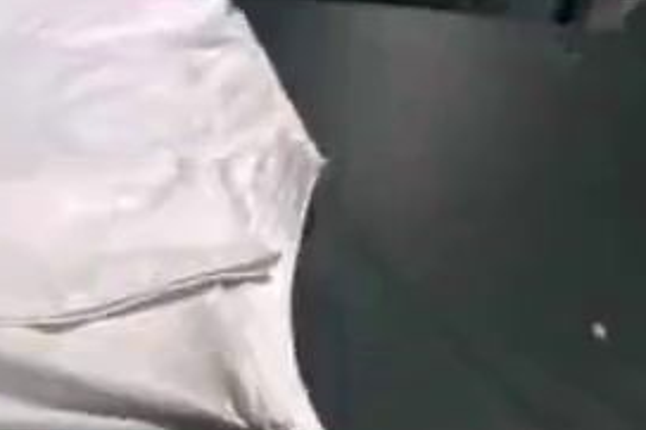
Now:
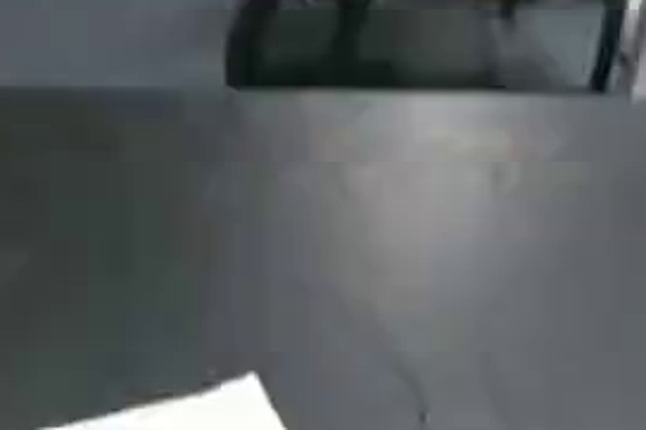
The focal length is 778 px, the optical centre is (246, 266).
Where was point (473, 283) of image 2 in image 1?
[360, 140]
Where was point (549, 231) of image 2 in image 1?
[429, 110]
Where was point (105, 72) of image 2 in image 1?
out of view
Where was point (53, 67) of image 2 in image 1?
out of view
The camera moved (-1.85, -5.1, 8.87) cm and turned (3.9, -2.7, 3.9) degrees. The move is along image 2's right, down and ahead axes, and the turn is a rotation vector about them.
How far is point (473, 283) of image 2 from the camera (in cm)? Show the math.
Same point in image 1: (360, 140)
Lens distortion: small
Without the rotation = (360, 140) rotated by (-3.9, 2.7, -3.9) degrees = (389, 184)
Shift in y = 184 - 283 = -99 px
Pixels from centre = 184 - 266 = -82 px
Depth = (focal length · move down - pixels from centre · move ahead) / shift = (778 · (-5.1) - (-82) · 8.87) / (-99) = (-3967.8 - (-727.34)) / (-99) = -3240.46 / (-99) = 32.7 cm
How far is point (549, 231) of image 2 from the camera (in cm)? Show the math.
Same point in image 1: (429, 110)
Lens distortion: small
Without the rotation = (429, 110) rotated by (-3.9, 2.7, -3.9) degrees = (456, 150)
Shift in x = 456 - 549 = -93 px
Pixels from centre = 456 - 246 = 210 px
Depth = (focal length · move right - pixels from centre · move ahead) / shift = (778 · (-1.85) - 210 · 8.87) / (-93) = (-1439.3 - 1862.7) / (-93) = -3302 / (-93) = 35.5 cm
